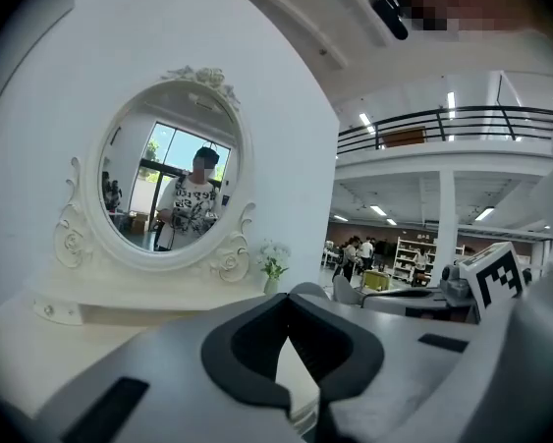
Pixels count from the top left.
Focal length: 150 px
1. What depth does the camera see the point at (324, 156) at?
From the viewpoint of this photo, the point at (324, 156) is 29.1 inches away.
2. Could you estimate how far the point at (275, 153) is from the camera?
The camera is separated from the point at (275, 153) by 21.4 inches.
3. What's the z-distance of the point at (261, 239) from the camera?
The camera's distance to the point at (261, 239) comes out to 22.3 inches.
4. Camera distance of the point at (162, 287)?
The distance from the camera to the point at (162, 287) is 13.9 inches.
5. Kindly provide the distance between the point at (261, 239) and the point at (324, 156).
Taking depth into account, the point at (261, 239) and the point at (324, 156) are 21.7 inches apart.
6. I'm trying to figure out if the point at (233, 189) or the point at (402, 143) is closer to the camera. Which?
For the point at (233, 189) versus the point at (402, 143), closer to the camera is the point at (233, 189).
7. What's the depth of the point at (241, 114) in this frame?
The z-distance from the camera to the point at (241, 114) is 16.1 inches.
